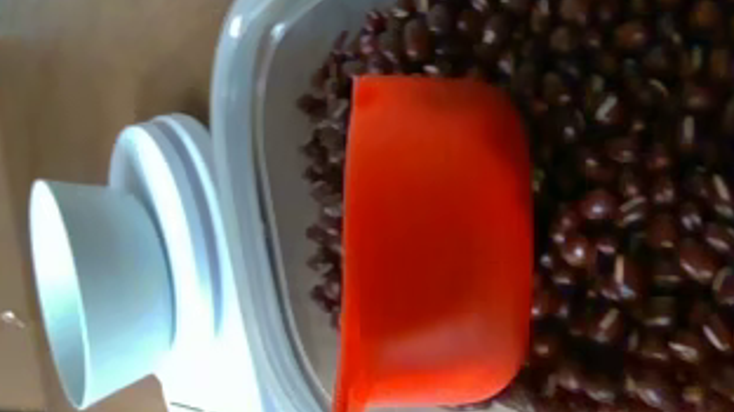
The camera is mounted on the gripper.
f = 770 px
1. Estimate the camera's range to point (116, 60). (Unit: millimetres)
Approximately 549 mm.
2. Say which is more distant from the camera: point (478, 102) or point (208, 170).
Point (208, 170).
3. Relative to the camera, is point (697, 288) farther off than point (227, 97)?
No.
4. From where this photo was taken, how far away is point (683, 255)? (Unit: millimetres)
Approximately 129 mm.
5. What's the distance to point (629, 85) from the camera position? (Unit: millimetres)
Approximately 135 mm.
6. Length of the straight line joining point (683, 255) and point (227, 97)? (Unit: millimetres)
Approximately 119 mm.
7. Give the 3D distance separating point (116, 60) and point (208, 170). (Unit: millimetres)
Approximately 228 mm.
